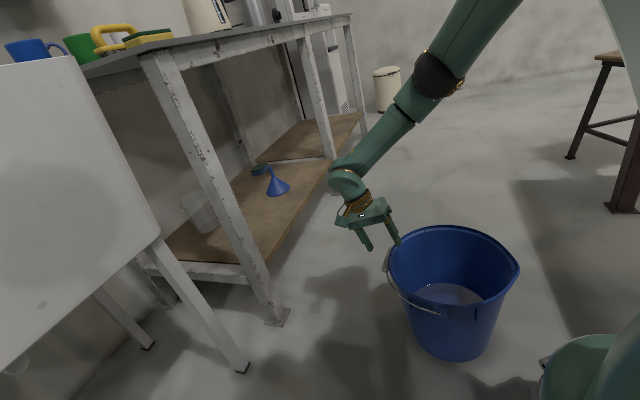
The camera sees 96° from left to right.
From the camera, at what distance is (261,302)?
0.944 m

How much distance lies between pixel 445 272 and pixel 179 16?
1.593 meters

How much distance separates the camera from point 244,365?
0.857 meters

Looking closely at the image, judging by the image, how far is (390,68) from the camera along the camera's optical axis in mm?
2589

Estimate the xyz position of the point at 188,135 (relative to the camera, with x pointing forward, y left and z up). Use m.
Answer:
(0.657, 0.298, 0.146)

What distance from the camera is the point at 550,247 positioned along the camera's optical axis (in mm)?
986

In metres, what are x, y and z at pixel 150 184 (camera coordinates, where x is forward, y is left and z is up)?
(1.212, 0.708, 0.065)

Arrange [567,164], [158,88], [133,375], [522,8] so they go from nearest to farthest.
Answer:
1. [158,88]
2. [133,375]
3. [567,164]
4. [522,8]

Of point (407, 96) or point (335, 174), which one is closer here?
point (407, 96)

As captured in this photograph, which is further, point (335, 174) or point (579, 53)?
point (579, 53)

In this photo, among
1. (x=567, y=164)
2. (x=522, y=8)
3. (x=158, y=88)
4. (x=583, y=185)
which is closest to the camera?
(x=158, y=88)

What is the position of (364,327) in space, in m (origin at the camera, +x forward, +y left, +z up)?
(0.896, -0.137, -0.394)

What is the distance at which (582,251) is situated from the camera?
943mm

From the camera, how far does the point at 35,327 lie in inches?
16.19

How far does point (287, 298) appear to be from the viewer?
42.19 inches

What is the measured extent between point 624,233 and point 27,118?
1538 mm

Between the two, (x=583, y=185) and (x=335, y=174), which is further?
(x=583, y=185)

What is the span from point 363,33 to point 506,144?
1.873 metres

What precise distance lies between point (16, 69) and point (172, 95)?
0.813 feet

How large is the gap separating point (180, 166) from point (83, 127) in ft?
3.060

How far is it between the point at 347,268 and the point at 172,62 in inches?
34.17

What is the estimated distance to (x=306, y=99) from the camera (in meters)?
2.496

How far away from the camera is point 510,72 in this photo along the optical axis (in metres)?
2.651
